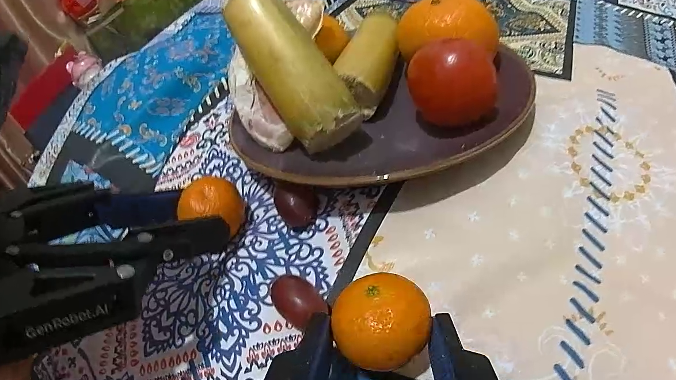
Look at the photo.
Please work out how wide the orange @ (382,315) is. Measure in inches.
In reality, the orange @ (382,315) is 1.3 in wide.
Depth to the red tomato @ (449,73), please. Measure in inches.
The red tomato @ (449,73) sits 6.1 in from the camera.
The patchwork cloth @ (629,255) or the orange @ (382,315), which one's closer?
The orange @ (382,315) and the patchwork cloth @ (629,255) differ in depth, and the closer of them is the orange.
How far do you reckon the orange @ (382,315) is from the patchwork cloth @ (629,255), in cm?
The distance separating the orange @ (382,315) and the patchwork cloth @ (629,255) is roughly 12.4 cm.
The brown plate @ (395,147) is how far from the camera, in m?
The distance from the camera to the brown plate @ (395,147) is 0.185 m.
